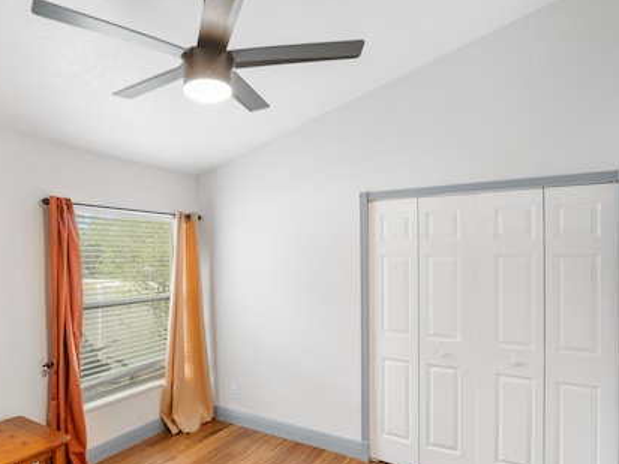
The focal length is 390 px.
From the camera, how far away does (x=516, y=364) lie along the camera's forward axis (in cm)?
249

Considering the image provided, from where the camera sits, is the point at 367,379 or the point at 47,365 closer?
the point at 47,365

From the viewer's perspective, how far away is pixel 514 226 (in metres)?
2.54

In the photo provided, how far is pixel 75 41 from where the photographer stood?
174cm

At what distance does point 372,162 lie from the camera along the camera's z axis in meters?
2.95

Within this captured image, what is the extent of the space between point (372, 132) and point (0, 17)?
2.24 m

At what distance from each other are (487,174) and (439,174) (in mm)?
280

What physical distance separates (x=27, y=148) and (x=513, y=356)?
3335 millimetres

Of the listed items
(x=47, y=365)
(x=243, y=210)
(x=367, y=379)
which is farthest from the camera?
(x=243, y=210)

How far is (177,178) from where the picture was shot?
3487mm

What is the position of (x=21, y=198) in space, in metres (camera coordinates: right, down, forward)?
(-1.83, -0.21, 2.28)

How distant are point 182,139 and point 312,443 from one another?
2.60 meters

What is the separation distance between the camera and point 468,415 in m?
2.58

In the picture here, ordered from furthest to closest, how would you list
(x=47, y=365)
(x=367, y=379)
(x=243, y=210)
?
(x=243, y=210) > (x=367, y=379) > (x=47, y=365)

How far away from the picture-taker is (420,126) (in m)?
2.83

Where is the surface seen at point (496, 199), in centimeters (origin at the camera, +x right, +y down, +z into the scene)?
(114, -18, 259)

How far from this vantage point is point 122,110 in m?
2.34

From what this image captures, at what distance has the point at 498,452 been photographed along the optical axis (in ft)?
8.15

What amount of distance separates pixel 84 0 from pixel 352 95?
1867mm

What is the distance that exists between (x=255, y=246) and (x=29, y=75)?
6.54 ft

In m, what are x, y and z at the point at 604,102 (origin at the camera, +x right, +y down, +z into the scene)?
(1.59, -0.69, 2.40)

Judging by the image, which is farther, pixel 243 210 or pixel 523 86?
pixel 243 210

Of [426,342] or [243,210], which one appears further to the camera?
[243,210]
